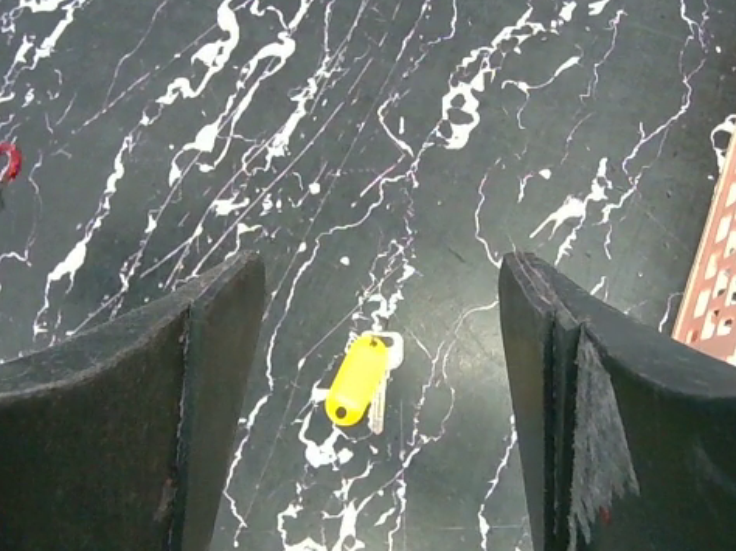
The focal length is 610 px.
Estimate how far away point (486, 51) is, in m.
0.382
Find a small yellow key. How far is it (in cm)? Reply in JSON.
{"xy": [362, 370], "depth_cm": 32.5}
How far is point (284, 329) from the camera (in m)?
0.341
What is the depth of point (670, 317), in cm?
32.2
